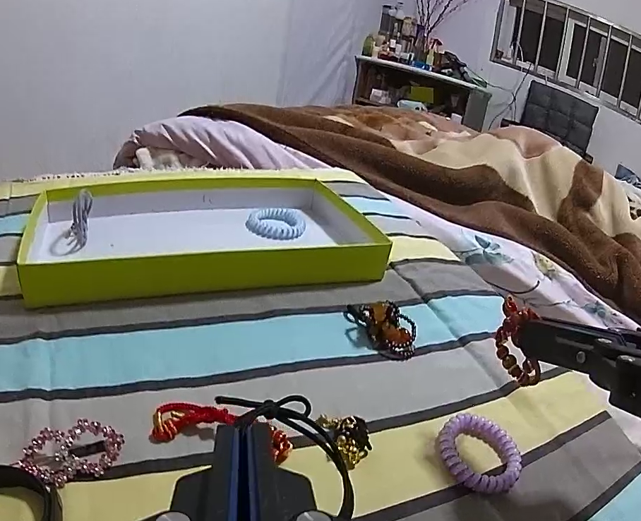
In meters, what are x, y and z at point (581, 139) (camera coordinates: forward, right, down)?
(2.041, 1.470, -0.710)

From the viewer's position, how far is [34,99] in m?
1.043

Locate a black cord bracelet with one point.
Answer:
[320,439]

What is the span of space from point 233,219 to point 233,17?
1.516m

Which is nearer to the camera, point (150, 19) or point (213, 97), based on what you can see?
point (150, 19)

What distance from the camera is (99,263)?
0.247 meters

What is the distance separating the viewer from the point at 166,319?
262mm

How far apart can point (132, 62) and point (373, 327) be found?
140.2 cm

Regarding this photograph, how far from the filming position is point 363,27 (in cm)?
233.1

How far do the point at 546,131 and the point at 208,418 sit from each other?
8.379 feet

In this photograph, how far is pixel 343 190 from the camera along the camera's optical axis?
532 millimetres

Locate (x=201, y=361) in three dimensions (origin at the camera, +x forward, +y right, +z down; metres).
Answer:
(0.236, -0.067, 0.057)

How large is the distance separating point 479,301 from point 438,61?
247.2cm

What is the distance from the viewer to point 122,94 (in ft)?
4.282

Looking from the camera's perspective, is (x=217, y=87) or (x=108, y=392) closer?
(x=108, y=392)

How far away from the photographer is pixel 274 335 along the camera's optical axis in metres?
0.270

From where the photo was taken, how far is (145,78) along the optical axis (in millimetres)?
1356

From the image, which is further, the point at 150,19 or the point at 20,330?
the point at 150,19
